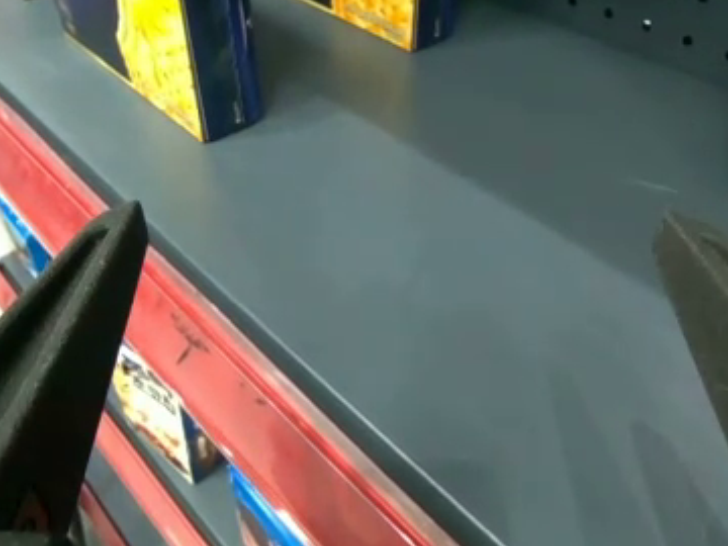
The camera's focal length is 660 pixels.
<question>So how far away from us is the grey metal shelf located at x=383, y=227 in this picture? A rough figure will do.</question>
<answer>29 cm</answer>
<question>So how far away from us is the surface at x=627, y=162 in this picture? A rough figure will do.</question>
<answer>32 cm</answer>
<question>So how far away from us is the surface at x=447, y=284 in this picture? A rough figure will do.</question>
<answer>27 cm</answer>
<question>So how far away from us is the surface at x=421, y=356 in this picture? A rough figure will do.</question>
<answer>25 cm</answer>
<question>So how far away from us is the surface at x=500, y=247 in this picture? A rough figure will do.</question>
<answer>28 cm</answer>
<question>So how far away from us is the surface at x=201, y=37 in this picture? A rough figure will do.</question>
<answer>30 cm</answer>
